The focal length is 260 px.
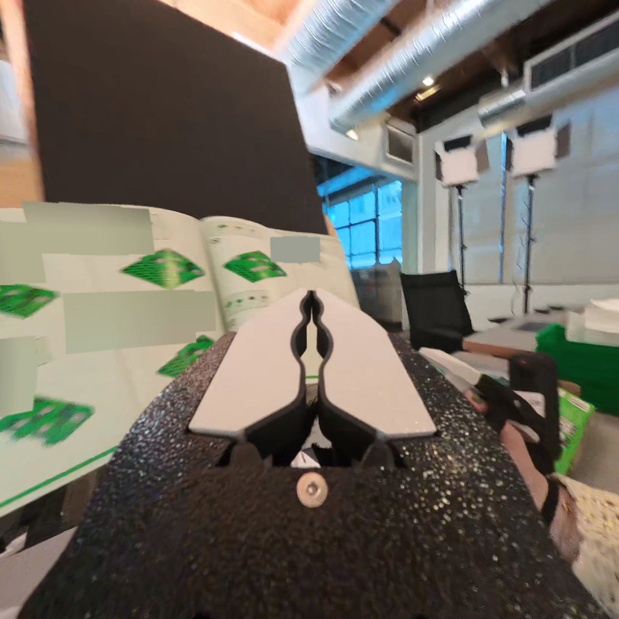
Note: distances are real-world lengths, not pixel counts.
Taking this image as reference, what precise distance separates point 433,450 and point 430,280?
5.846 ft

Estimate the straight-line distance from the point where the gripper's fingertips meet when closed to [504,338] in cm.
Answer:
101.2

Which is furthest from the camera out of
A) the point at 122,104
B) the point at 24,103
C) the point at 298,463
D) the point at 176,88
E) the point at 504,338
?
the point at 504,338

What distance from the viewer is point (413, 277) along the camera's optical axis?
1594 mm

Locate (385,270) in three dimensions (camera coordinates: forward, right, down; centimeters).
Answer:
(443.8, 129.7, -66.9)

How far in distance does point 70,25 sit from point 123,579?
403mm

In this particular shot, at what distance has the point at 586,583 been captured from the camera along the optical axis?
205mm

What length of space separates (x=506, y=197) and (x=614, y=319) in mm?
4116

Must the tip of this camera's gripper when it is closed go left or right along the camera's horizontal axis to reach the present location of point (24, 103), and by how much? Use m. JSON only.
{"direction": "left", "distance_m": 0.232}

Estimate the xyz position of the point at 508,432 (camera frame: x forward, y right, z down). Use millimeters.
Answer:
(238, 183, 113)

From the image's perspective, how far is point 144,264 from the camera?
0.201 m

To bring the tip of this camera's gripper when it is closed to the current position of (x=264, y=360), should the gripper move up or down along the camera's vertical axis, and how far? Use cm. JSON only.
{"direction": "down", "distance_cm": 2.6}

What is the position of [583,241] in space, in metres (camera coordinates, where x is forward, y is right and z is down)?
(3.023, 3.188, -0.794)

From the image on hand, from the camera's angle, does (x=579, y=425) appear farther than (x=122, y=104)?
Yes

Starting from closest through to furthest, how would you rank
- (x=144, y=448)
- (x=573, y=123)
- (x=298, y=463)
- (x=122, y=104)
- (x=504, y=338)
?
(x=144, y=448), (x=122, y=104), (x=298, y=463), (x=504, y=338), (x=573, y=123)

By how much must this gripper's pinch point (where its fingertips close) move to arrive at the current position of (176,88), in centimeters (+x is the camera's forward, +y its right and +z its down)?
(13.7, -14.5, -23.0)

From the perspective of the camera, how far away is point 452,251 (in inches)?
163.39

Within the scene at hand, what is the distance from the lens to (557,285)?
3.206 metres

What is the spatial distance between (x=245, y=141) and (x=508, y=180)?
4501mm

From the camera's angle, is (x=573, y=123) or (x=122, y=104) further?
(x=573, y=123)

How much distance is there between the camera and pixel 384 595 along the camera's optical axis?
0.038 meters

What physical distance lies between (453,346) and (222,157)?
1340 mm

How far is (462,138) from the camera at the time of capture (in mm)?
1730

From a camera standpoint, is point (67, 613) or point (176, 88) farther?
point (176, 88)

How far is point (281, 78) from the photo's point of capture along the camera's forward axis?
1.250ft

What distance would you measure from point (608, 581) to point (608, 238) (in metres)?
4.171

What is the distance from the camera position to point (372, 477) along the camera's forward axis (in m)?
0.051
